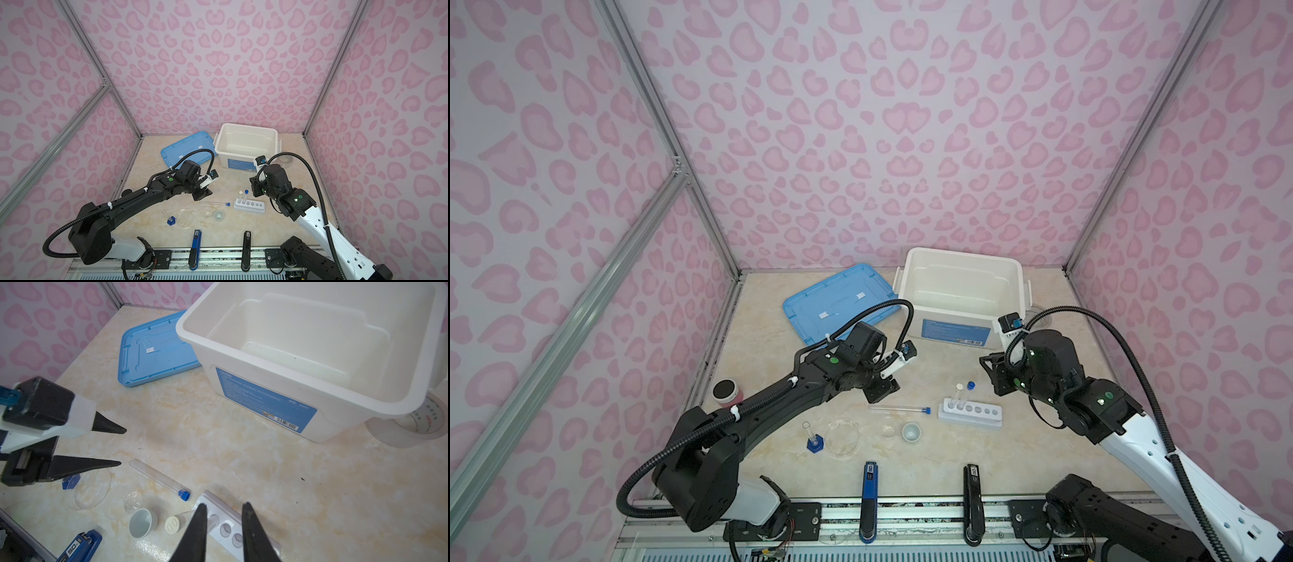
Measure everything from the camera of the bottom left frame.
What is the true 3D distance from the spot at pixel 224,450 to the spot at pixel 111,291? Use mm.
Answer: They're about 801 millimetres apart.
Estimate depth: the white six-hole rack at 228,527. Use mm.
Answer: Roughly 243 millimetres from the viewpoint.
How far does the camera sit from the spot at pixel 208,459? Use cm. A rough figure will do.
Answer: Estimated at 34 centimetres.
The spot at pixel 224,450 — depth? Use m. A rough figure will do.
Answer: Close to 0.34 metres.
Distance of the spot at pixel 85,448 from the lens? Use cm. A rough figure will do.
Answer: It's roughly 40 centimetres from the lens.
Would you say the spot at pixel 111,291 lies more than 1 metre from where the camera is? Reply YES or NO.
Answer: NO
